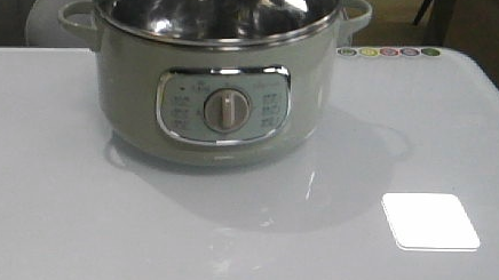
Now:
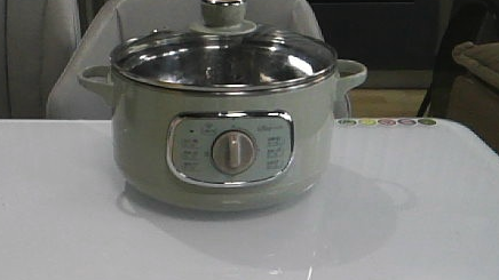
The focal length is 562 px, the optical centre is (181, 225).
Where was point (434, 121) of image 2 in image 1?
[438, 51]
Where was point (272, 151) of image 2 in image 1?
[268, 108]
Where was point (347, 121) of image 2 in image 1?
[347, 51]
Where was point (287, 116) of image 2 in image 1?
[285, 70]
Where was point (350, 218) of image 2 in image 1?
[345, 172]
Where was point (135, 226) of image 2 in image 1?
[124, 182]
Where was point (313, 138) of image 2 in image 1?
[310, 90]
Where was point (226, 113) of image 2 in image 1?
[219, 70]
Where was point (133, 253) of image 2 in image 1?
[122, 214]
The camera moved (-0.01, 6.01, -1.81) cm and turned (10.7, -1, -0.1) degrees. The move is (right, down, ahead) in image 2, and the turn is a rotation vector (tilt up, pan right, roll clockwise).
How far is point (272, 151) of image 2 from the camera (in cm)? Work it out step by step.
Same point in image 1: (268, 108)
Lens distortion: small
Without the rotation = (268, 108) rotated by (-10.7, 1, 0.1) degrees = (276, 215)
Disparity in y = 215 - 151 = 64 px
Pixels from centre = 215 - 225 = -10 px
Depth = (focal length * move down - pixels from centre * move ahead) / disparity = (562 * 6.01 - (-10) * (-1.81)) / 64 = (3377.62 - 18.1) / 64 = 3359.52 / 64 = 52.5 cm
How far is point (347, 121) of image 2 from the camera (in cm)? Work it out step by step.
Same point in image 1: (347, 51)
Lens distortion: small
Without the rotation = (347, 51) rotated by (-10.7, 1, 0.1) degrees = (351, 161)
Disparity in y = 161 - 121 = 40 px
Pixels from centre = 161 - 225 = -64 px
Depth = (focal length * move down - pixels from centre * move ahead) / disparity = (562 * 6.01 - (-64) * (-1.81)) / 40 = (3377.62 - 115.84) / 40 = 3261.78 / 40 = 81.5 cm
